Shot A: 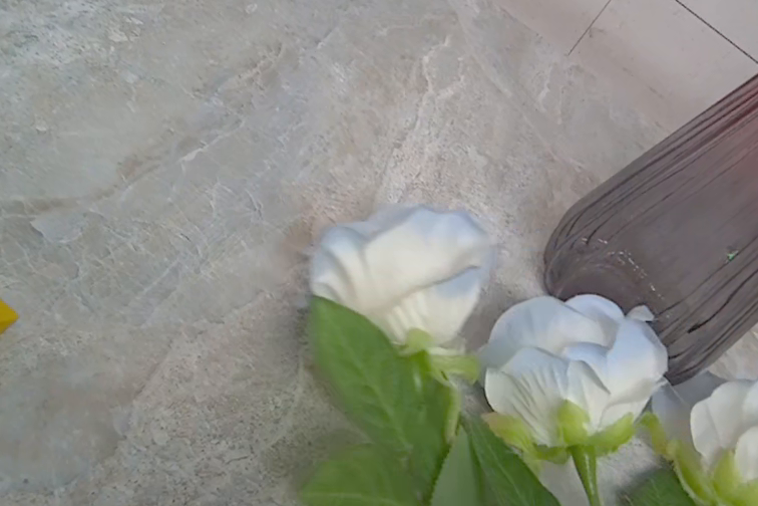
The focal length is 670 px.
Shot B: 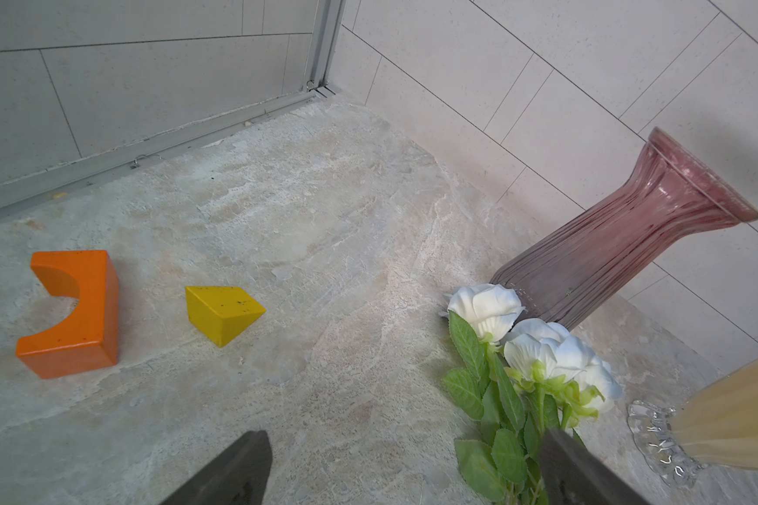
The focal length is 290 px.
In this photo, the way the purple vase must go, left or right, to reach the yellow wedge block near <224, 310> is left.
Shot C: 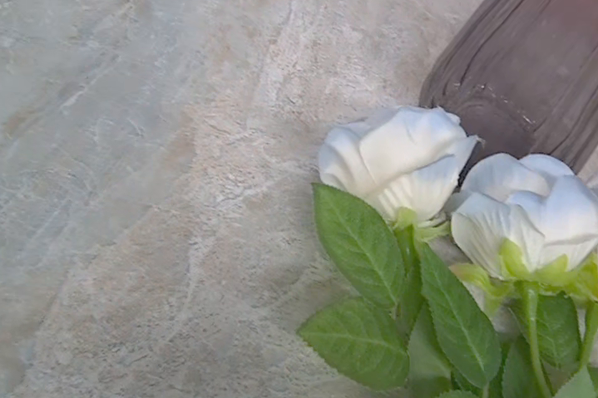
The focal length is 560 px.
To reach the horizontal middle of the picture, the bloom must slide left.
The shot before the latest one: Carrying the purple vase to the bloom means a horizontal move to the left in the frame.
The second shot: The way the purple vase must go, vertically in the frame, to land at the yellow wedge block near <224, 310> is down.
